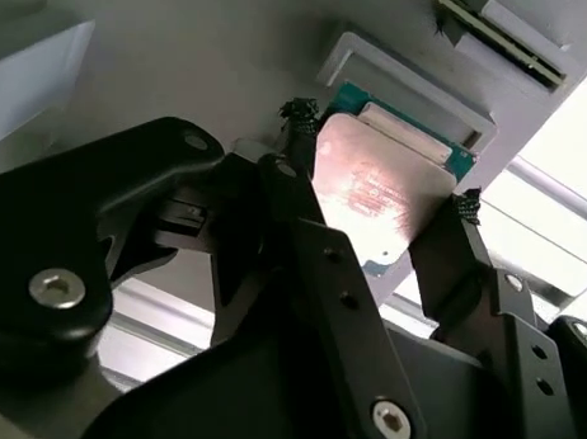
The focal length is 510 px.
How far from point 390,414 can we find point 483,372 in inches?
1.24

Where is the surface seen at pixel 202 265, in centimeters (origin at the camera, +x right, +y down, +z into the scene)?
(-3.7, 1.9, 21.3)

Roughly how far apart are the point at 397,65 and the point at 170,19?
0.235 ft

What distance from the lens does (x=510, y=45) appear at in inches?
5.05

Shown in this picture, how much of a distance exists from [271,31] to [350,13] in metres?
0.03

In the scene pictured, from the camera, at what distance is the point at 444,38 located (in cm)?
15.2

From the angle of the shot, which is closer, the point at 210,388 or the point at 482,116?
the point at 210,388

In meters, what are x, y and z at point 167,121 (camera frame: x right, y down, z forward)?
(-0.026, -0.021, 0.109)

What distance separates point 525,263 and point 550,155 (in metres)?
0.05

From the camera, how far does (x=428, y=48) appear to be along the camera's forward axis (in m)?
0.15

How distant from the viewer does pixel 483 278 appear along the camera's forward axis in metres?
0.12

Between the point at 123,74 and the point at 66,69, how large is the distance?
0.056ft

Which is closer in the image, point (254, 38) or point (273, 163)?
point (273, 163)

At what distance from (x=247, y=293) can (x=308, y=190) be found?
0.03 metres

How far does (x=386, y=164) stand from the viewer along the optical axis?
13.8 centimetres

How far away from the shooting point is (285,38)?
0.519 ft

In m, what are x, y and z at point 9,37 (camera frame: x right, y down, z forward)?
(-0.074, -0.048, 0.137)

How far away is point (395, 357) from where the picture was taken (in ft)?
0.24

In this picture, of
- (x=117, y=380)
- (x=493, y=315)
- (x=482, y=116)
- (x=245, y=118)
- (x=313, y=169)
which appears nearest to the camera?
(x=493, y=315)

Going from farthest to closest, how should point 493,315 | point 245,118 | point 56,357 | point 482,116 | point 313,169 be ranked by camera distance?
1. point 245,118
2. point 482,116
3. point 313,169
4. point 493,315
5. point 56,357

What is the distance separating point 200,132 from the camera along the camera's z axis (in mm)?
112

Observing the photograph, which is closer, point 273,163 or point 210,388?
point 210,388

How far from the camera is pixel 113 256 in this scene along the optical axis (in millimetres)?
94
